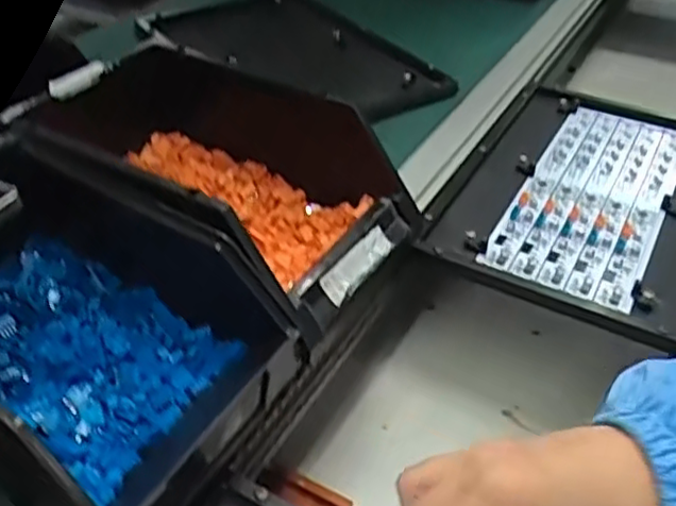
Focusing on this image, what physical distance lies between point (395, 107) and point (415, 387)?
347 millimetres

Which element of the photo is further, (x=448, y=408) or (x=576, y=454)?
(x=448, y=408)

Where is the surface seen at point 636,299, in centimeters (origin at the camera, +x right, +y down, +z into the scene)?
(21.5, 3.3, 50.3)

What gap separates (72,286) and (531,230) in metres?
0.355

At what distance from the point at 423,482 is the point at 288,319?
0.397 feet

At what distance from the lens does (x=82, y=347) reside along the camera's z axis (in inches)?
16.86

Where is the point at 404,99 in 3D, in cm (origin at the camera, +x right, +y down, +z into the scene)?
(7.2, -16.6, 75.5)

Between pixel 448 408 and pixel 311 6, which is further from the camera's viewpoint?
pixel 311 6

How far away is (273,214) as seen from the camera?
1.739ft

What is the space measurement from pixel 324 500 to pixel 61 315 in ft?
0.719

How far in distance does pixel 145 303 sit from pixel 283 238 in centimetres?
11.2

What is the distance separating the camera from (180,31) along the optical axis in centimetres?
88.2

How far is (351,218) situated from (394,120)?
309 mm

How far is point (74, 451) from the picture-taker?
1.198ft

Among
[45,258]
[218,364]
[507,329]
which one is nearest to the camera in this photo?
[218,364]

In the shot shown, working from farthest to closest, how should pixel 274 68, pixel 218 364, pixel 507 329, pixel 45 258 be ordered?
pixel 274 68
pixel 507 329
pixel 45 258
pixel 218 364

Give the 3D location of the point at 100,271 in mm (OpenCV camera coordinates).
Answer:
(-158, 12, 464)

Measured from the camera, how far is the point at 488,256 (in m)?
0.547

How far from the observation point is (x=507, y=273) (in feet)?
1.714

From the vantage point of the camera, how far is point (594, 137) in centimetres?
67.2

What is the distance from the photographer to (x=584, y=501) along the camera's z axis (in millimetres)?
289

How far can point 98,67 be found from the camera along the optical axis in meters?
0.500

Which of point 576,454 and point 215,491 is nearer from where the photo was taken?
point 576,454
